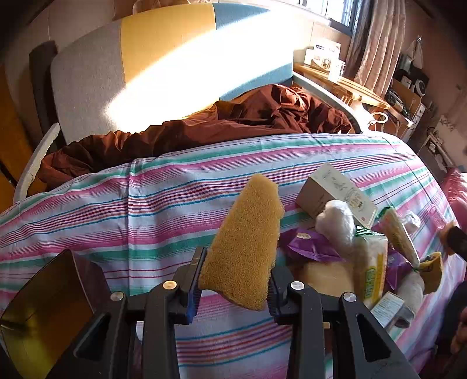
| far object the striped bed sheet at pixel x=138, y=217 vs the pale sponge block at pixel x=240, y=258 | the striped bed sheet |
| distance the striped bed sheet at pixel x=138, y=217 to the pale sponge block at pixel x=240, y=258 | 167 millimetres |
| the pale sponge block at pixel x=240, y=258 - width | 32 millimetres |
